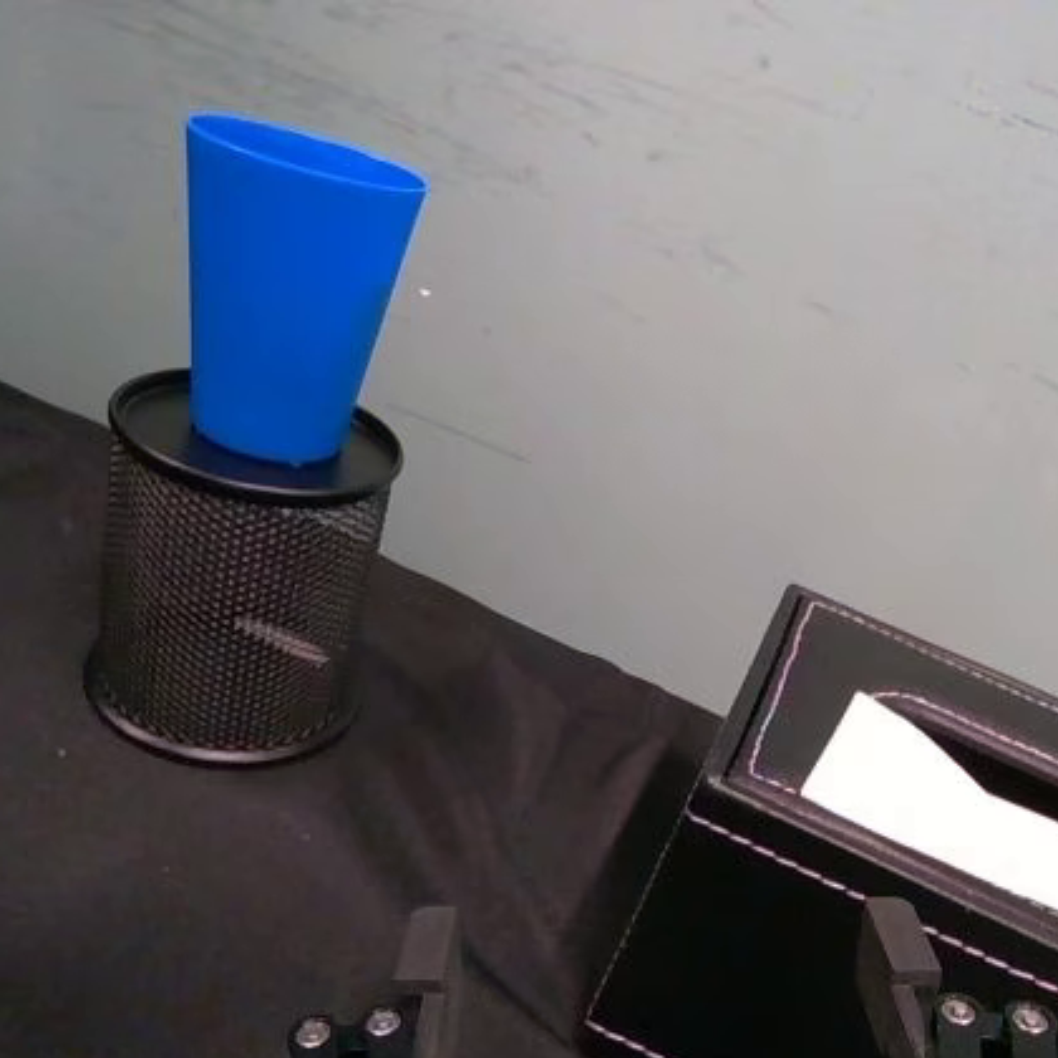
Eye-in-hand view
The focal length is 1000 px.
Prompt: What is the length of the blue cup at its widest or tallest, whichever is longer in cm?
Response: 9.2 cm

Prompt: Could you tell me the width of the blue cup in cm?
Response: 5.1 cm

